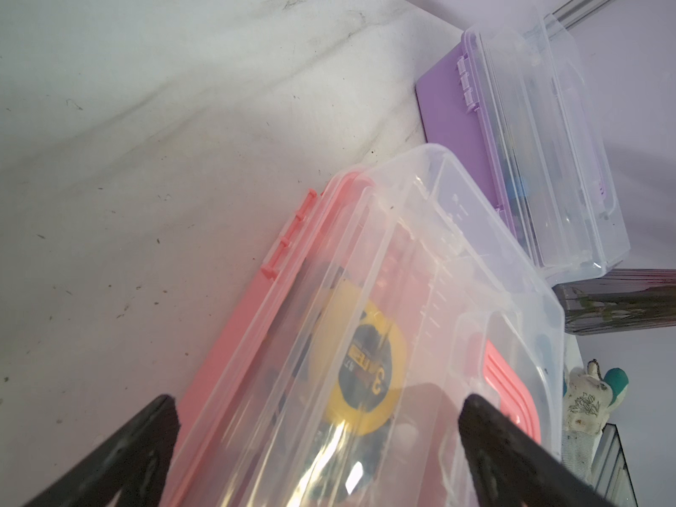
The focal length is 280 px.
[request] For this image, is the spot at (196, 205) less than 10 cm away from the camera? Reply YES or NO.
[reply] NO
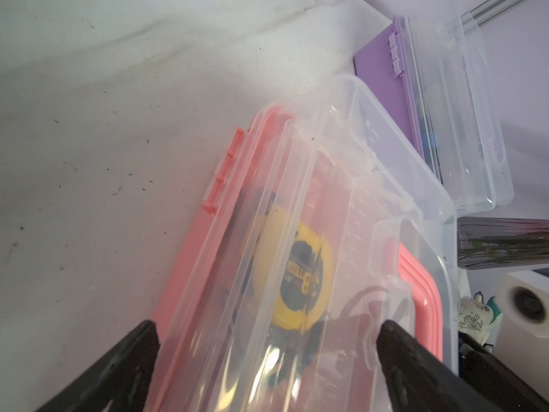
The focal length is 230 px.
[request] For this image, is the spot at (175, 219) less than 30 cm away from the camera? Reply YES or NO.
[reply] YES
